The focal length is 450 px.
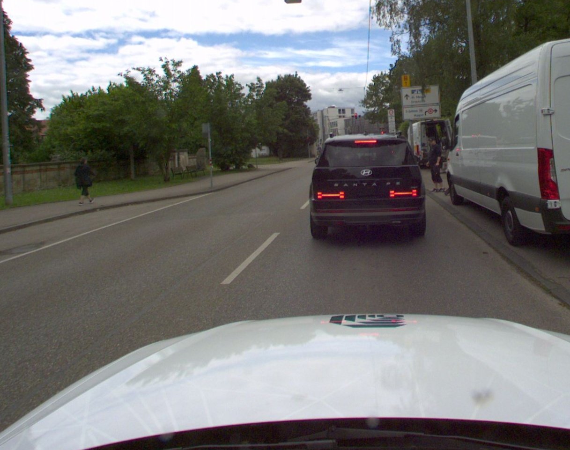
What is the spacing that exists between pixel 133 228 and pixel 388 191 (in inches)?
256

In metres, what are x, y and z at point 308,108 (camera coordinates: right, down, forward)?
(3.49, -15.99, 62.33)

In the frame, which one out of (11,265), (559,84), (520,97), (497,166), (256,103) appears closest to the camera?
(559,84)

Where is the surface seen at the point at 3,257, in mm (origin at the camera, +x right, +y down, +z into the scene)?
(-4813, 456, 9188)

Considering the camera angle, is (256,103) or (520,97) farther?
(256,103)

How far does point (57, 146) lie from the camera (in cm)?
3104

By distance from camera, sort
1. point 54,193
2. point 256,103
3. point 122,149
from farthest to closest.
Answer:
point 256,103
point 122,149
point 54,193

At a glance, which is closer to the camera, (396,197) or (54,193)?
(396,197)

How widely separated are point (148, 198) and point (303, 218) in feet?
33.1

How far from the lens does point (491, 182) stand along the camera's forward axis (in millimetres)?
6780

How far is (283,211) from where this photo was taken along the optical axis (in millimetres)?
10870

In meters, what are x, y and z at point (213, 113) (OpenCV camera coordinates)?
(-4.92, -7.98, 33.18)

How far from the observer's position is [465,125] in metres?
8.21

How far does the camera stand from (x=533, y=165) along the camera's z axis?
16.1 feet

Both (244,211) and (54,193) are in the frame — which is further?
(54,193)

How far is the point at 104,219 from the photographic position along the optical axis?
13.5 metres

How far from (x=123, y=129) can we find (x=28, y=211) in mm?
11967

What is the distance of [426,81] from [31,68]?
149 feet

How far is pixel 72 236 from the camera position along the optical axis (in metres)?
10.9

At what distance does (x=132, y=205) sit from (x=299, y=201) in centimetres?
698

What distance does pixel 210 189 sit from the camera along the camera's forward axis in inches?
815

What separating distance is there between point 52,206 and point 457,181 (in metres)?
13.5

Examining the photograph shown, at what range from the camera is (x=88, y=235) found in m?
10.7
